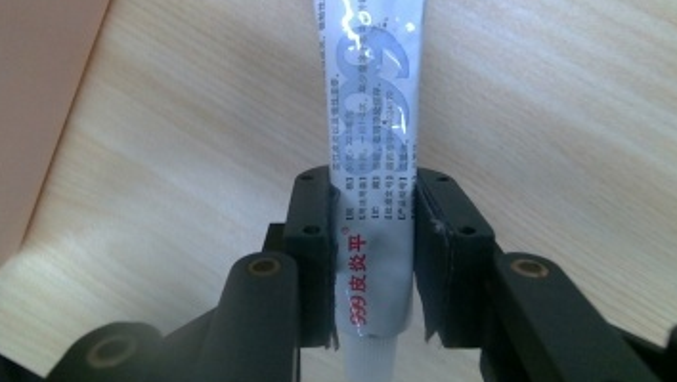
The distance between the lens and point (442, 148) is 127 millimetres.
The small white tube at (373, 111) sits 87 millimetres from the camera.
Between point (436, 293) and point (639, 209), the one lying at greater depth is point (639, 209).
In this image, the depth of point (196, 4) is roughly 122 millimetres.
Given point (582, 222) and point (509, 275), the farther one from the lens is point (582, 222).
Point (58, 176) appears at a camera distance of 145 millimetres.
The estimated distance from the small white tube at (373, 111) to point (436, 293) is 39 millimetres.
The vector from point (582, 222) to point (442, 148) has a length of 50 millimetres.
